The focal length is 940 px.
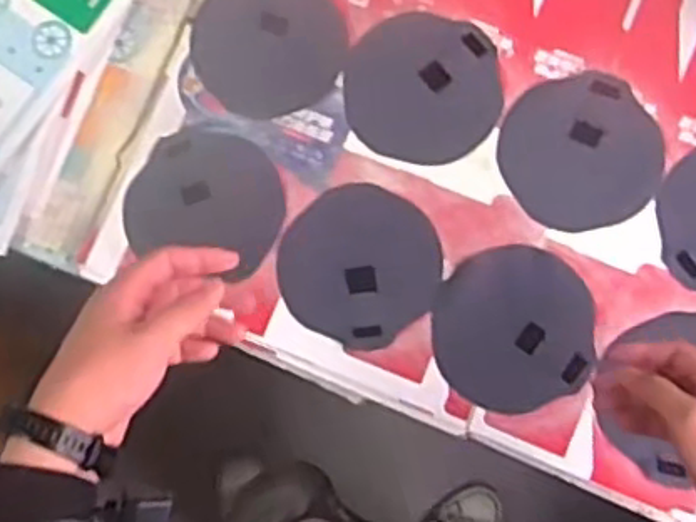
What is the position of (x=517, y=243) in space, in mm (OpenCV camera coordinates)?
(160, -17, 884)

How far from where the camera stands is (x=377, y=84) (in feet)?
2.98

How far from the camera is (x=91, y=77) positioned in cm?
93.3

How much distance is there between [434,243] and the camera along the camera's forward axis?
880 mm

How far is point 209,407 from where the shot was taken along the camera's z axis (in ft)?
5.41

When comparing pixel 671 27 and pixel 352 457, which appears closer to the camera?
pixel 671 27

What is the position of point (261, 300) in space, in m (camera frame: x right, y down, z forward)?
(-0.082, 0.037, 0.888)

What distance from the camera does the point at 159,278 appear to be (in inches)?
23.27

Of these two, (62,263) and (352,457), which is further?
(352,457)

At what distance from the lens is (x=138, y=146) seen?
91.7 cm

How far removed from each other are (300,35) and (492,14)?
18.9cm

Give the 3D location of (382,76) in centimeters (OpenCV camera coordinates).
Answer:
(3.3, -17.9, 90.7)

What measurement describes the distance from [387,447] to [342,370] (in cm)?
83.5

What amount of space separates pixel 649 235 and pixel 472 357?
203mm

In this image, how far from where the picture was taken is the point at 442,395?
0.86m

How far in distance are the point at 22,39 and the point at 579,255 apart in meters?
0.58

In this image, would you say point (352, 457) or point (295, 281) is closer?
point (295, 281)

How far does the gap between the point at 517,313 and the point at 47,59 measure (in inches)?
20.54

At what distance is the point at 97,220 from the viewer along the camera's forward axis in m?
0.91

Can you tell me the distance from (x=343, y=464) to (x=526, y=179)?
3.003 ft

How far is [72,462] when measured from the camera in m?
0.52
